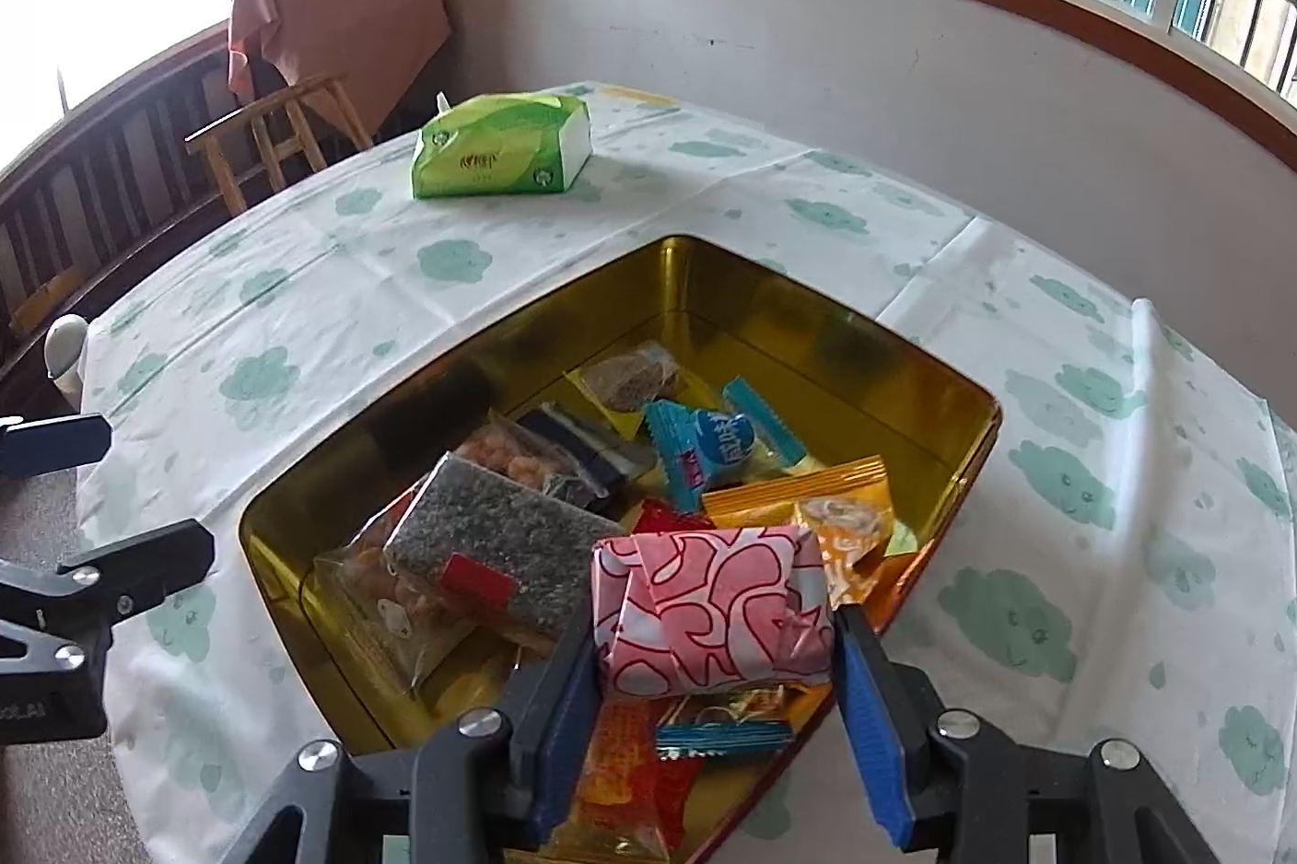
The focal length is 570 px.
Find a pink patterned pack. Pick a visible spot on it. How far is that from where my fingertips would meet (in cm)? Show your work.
Where the fingertips would meet: at (722, 621), depth ~ 12.9 cm
Pink patterned pack: at (694, 611), depth ~ 10.8 cm
Forward = object depth - fingertip depth = 10.8 - 12.9 = -2.1 cm
Right of the fingertips ~ -0.6 cm
Down from the fingertips ~ -0.8 cm
Total distance = sqrt(forward**2 + right**2 + down**2) = sqrt((-2.1)**2 + (-0.6)**2 + (-0.8)**2) = 2.3 cm
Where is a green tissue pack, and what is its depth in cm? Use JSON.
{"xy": [489, 141], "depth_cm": 35.2}
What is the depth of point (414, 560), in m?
0.127
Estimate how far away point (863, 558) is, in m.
0.168
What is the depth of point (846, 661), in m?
0.102
